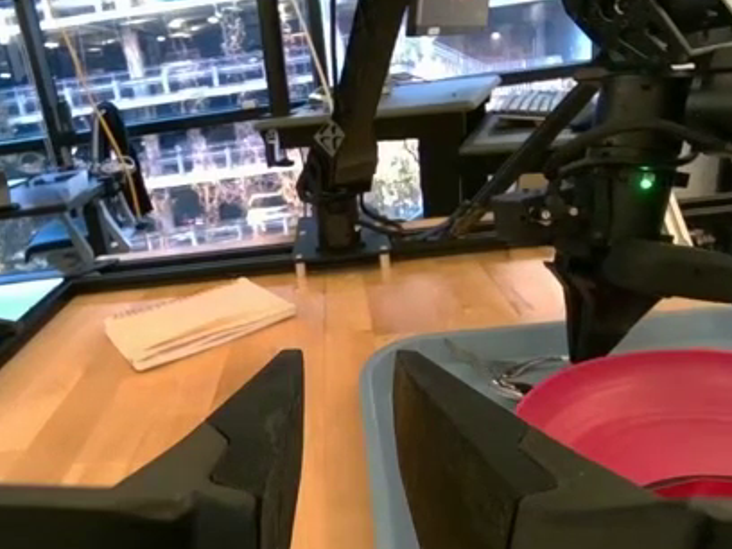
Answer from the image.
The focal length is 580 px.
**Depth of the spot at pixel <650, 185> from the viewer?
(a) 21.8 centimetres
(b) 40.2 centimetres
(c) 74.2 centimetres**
b

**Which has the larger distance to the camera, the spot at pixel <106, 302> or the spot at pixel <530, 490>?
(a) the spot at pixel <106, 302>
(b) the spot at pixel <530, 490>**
a

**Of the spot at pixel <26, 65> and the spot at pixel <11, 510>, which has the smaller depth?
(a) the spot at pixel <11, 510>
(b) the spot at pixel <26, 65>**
a

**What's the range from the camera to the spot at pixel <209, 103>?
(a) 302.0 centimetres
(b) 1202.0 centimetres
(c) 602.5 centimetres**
a

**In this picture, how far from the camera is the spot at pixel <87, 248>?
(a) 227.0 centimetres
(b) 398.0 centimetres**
a

